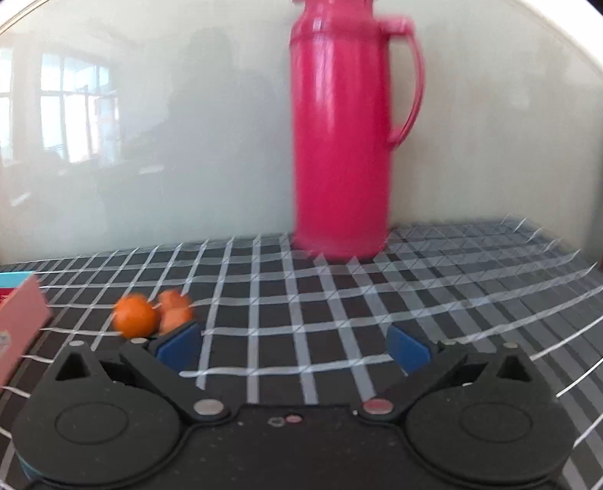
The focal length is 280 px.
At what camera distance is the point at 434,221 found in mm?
487

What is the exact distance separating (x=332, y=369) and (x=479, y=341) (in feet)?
0.451

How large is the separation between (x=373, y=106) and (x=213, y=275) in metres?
0.276

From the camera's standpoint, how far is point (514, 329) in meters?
0.215

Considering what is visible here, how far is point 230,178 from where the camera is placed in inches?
16.71

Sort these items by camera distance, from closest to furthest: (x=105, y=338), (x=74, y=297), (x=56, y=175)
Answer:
(x=105, y=338) < (x=74, y=297) < (x=56, y=175)

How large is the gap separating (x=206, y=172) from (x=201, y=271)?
16.6cm

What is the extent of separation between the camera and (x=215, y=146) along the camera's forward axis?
1.320 ft

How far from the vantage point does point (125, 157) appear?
0.383 m

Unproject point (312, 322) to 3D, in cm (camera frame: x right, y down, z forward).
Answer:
(1.0, 7.0, 25.1)

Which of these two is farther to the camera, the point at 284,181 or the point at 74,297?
the point at 284,181

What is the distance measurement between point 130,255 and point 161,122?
21.1 cm

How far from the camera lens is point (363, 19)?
25.3 centimetres

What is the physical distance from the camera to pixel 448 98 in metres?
0.412

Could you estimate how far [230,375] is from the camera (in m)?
0.193

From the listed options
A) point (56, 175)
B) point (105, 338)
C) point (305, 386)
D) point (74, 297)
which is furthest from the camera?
point (56, 175)

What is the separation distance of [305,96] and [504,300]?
0.330m

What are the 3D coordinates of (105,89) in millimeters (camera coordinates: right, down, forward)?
(-314, -257, 332)

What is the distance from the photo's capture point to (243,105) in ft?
1.263

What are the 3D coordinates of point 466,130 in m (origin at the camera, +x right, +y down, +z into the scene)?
(0.307, -0.215, 0.437)

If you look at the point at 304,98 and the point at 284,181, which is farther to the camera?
the point at 284,181

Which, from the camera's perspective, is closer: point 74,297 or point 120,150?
point 74,297

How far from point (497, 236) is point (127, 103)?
0.656 metres
